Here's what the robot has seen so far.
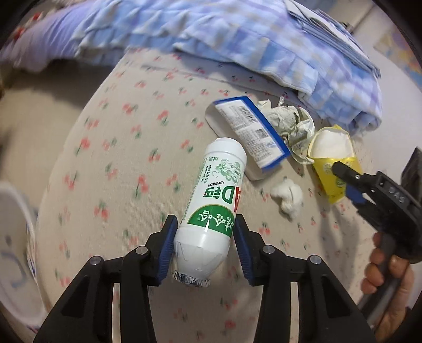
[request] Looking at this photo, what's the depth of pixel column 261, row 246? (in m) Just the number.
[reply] 0.073
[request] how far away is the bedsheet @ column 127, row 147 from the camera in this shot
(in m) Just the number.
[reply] 0.138
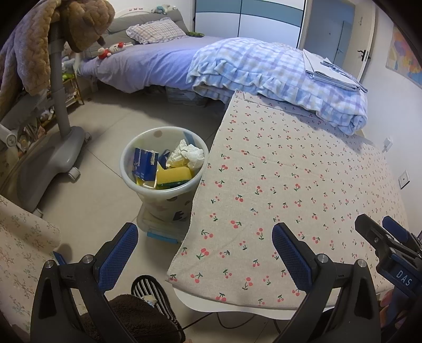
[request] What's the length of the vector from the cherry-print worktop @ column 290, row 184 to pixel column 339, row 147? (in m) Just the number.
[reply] 0.307
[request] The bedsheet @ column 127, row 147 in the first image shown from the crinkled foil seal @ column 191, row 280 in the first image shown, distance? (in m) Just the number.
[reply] 0.124
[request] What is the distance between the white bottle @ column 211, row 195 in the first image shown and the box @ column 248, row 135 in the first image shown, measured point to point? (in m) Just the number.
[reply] 0.086
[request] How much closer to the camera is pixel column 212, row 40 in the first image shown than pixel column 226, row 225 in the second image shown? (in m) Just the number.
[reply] 0.076
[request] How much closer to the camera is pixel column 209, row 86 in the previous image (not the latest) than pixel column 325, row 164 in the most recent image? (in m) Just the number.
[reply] 0.134
